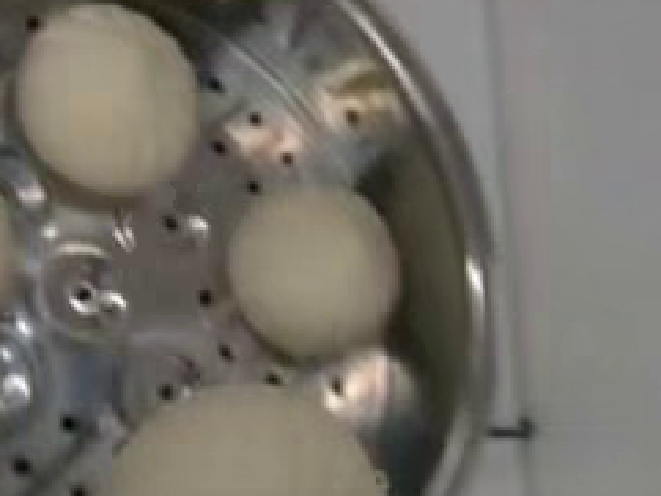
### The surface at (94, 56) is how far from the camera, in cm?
Maybe 35.3cm.

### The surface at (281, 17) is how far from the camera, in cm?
The depth is 40.0cm.

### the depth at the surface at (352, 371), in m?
It's 0.386m away.

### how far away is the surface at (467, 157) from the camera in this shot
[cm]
That's 38.3cm.

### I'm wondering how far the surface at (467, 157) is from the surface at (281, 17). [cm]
Close to 10.0cm.

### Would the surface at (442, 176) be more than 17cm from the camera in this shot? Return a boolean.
True

